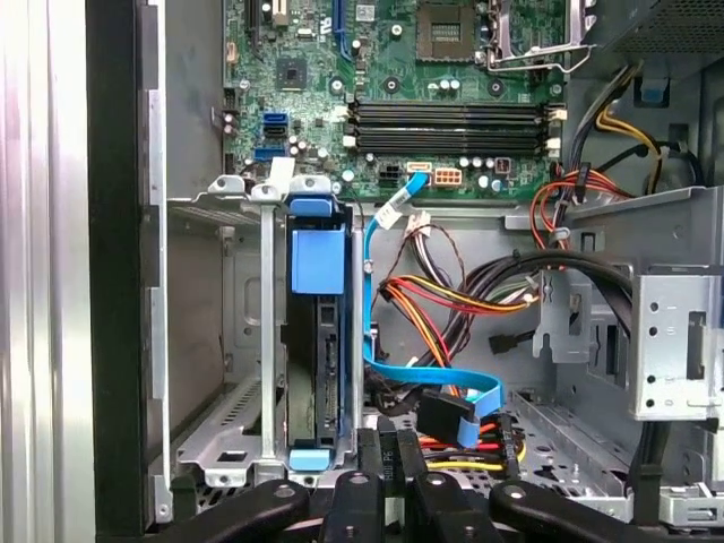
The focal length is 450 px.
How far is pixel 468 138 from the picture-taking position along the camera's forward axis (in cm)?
31.7

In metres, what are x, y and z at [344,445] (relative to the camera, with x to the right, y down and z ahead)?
(-0.008, 0.074, 0.196)

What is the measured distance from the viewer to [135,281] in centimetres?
17.0

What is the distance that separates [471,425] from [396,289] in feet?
0.59

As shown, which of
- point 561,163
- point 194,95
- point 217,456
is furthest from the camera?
point 561,163

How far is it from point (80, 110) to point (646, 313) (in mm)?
393

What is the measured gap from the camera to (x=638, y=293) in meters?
0.18

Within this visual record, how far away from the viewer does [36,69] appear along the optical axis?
33.6 cm

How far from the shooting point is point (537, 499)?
10.2 cm

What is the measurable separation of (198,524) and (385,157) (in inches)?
10.70

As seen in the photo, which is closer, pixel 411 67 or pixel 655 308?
pixel 655 308

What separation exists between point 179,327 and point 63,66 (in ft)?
0.80

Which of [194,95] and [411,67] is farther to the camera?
[411,67]

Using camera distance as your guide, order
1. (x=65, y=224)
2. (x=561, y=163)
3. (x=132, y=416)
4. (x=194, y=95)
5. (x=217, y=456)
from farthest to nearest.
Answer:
(x=65, y=224) > (x=561, y=163) > (x=194, y=95) > (x=217, y=456) > (x=132, y=416)

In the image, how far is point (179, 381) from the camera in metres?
0.24

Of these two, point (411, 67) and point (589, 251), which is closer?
point (589, 251)

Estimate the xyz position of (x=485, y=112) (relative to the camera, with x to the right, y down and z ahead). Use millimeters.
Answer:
(88, -117, 317)

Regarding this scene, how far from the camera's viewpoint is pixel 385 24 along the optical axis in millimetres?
319

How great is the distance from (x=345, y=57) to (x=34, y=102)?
24.1cm

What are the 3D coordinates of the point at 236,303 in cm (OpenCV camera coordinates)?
(-9.5, 2.0, 34.1)

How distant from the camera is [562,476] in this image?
0.22m

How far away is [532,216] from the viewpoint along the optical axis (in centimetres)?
31.3

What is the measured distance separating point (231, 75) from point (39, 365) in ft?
0.88
